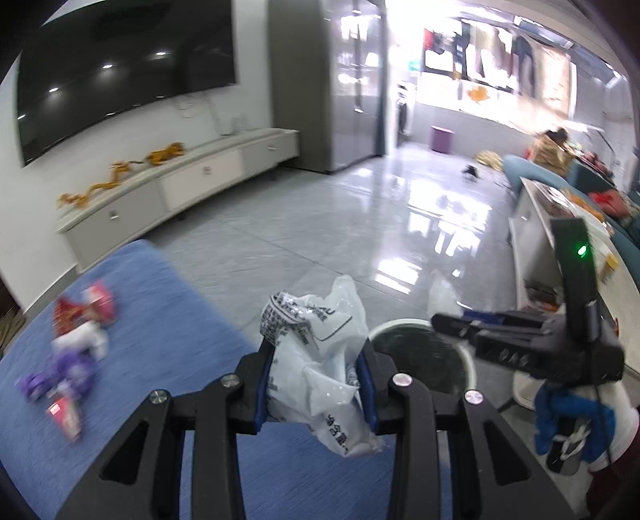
Of the two, the spot at [188, 205] and the crumpled white printed plastic bag @ [320, 344], the farther is the spot at [188, 205].
The depth of the spot at [475, 248] is 113.6 centimeters.
The distance from the camera to the long white low cabinet @ [192, 180] is 127.0 centimeters.
distance from the crumpled white printed plastic bag @ [320, 344] to the spot at [475, 248] is roughly 135.5 centimeters
Measured from the camera, the farther of the spot at [513, 171] and the spot at [202, 315] is the spot at [513, 171].
